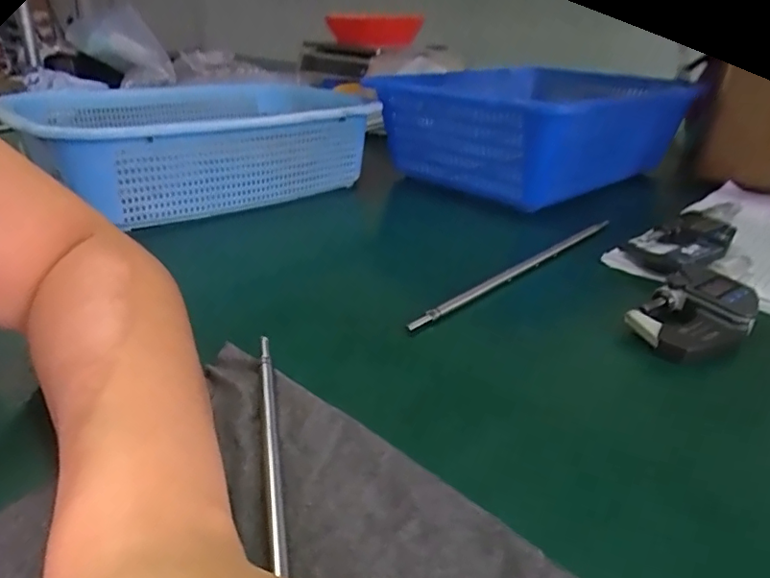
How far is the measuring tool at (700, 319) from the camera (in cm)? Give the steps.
Edge pixels: (624, 315), (757, 315)
Physical span parallel to the image plane ~ 8.1 cm
Span in the image = 757 - 624 = 133 px
Focal length ~ 550 px
Depth = focal length * physical span / span in the image = 550 * 8.1 / 133 = 33.5 cm
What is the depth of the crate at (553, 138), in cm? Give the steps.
Edge pixels: (362, 83), (697, 85)
Physical span parallel to the image plane ~ 39.7 cm
Span in the image = sqrt((697 - 362)**2 + (85 - 83)**2) = 335 px
Depth = focal length * physical span / span in the image = 550 * 39.7 / 335 = 65.2 cm
